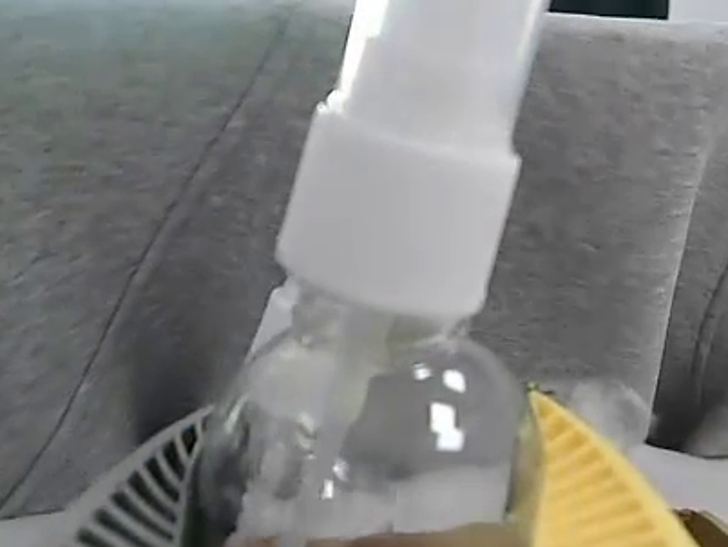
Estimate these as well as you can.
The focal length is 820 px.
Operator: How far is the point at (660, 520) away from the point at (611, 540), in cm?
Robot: 0.6 cm
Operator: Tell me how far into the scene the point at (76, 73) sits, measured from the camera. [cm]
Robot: 26.1 cm
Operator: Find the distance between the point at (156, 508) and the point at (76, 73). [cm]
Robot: 20.0 cm
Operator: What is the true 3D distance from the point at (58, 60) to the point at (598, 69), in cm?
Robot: 19.0 cm
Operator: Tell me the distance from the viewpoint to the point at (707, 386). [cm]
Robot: 39.6 cm
